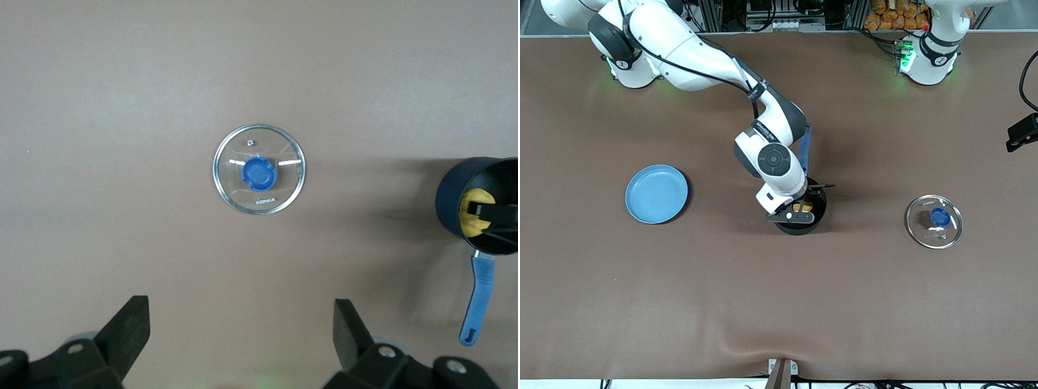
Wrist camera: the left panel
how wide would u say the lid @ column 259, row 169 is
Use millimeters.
173 mm

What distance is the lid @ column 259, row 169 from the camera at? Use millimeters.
537 mm

